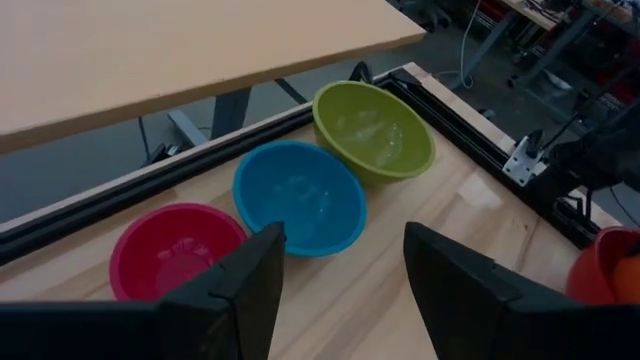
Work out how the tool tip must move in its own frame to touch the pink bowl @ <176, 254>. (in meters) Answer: Left by 0.160 meters, down by 0.126 meters, forward by 0.188 meters.
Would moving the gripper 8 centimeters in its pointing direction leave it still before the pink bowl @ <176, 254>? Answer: Yes.
